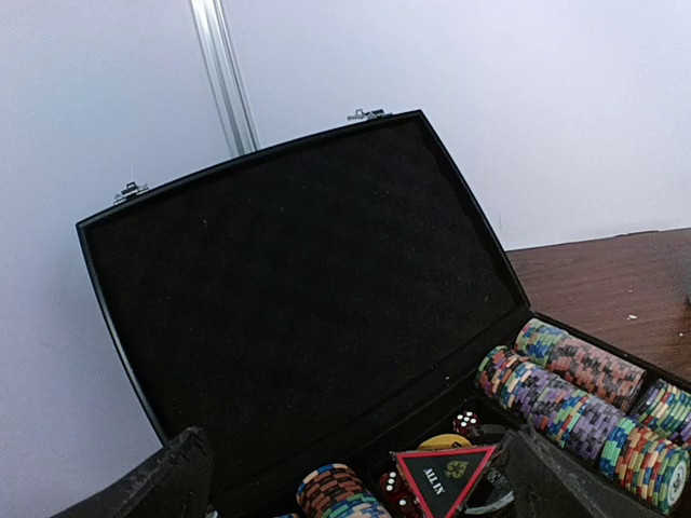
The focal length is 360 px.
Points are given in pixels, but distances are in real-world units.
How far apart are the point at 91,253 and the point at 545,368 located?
0.319 metres

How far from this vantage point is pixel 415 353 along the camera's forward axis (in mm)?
259

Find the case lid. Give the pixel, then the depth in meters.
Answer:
(302, 291), 0.243 meters

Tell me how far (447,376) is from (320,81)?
369 mm

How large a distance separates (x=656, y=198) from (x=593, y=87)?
0.191 meters

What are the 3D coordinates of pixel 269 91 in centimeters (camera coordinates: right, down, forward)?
(-11.2, -23.1, 42.4)

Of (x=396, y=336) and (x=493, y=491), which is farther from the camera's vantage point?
(x=396, y=336)

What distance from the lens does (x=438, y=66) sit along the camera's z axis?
383 millimetres

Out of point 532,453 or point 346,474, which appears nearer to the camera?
point 532,453

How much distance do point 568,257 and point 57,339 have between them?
0.521 metres

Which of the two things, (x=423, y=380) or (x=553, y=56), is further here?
(x=553, y=56)

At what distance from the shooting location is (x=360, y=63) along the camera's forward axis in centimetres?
39.5

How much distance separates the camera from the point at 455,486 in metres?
0.170

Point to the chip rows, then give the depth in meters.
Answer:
[583,405], 0.179 meters

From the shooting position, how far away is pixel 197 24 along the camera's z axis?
0.358 m

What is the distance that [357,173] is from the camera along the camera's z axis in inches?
10.75

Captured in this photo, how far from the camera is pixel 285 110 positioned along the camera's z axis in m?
0.434

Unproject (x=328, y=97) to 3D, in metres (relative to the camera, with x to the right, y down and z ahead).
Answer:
(-0.034, -0.215, 0.420)

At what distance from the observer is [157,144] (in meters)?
0.298
